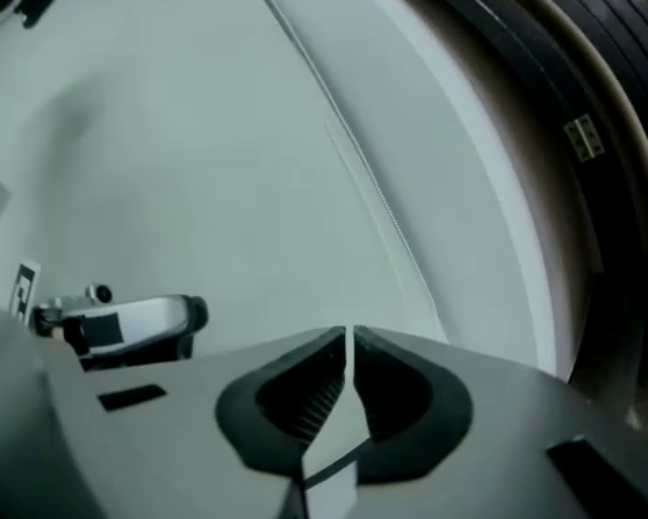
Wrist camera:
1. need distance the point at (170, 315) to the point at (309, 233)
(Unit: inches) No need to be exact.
Around 10 inches
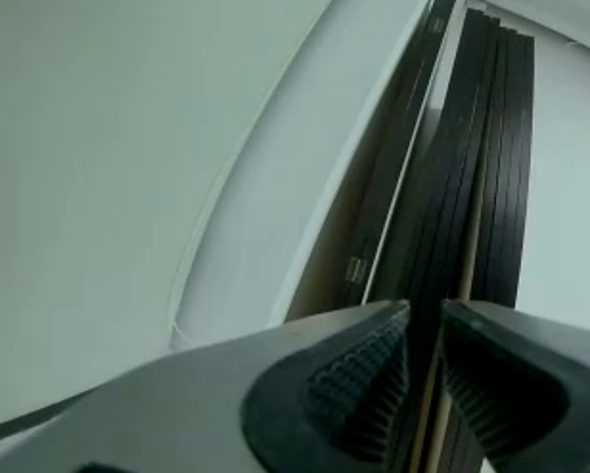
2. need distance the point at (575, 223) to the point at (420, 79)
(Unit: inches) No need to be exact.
Around 58 inches
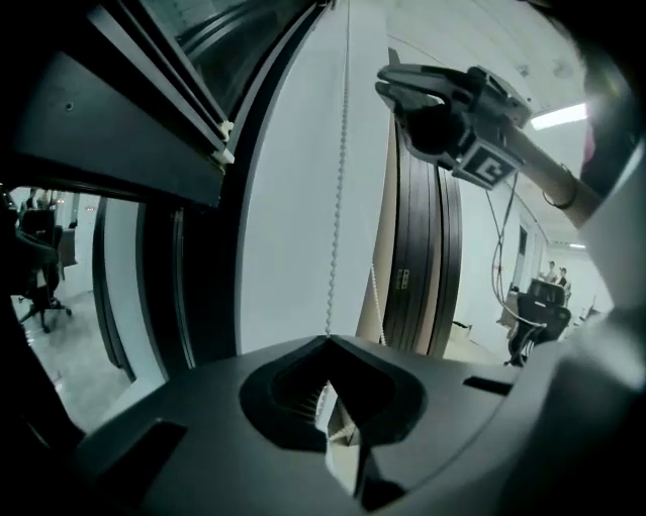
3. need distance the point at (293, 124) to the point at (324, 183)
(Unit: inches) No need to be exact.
Around 5 inches
